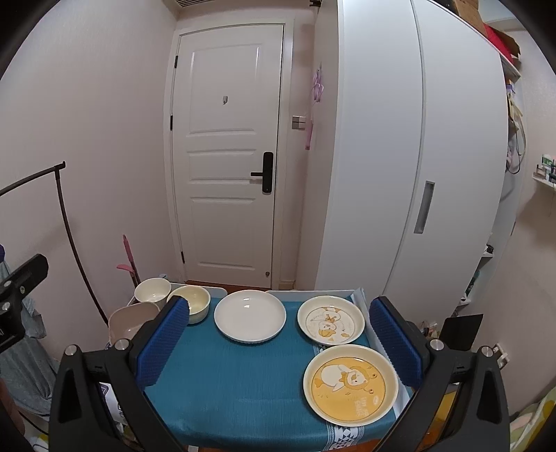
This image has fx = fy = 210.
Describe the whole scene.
A table with a blue top holds several plates and bowls, some of them decorated with pictures. Behind it are pale walls, a closed door and a tall white cabinet on the right. Black and blue gripper parts reach into view from the bottom of the photo.
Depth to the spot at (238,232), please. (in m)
approx. 1.51 metres
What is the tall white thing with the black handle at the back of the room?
It is a closed panelled door.
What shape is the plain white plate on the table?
The plain white plate is round.
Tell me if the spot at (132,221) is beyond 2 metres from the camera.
no
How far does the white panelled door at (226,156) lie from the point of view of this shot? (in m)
approx. 1.25 metres
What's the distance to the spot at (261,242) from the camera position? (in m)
approx. 1.54 metres
